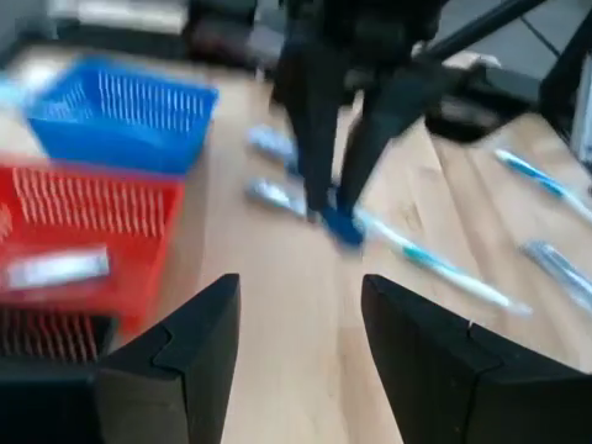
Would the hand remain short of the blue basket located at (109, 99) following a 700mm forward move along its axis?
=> Nope.
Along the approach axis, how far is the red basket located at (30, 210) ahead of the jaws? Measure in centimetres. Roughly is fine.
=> 21cm.
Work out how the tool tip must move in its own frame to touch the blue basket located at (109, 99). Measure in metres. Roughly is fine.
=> Left by 0.18m; up by 0.04m; forward by 0.35m.
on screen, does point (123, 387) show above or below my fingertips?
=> Below.
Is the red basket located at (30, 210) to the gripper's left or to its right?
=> Left.
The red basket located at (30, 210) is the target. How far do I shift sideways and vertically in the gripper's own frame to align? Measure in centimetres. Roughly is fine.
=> Left by 20cm; down by 4cm.
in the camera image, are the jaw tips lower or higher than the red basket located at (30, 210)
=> Lower.
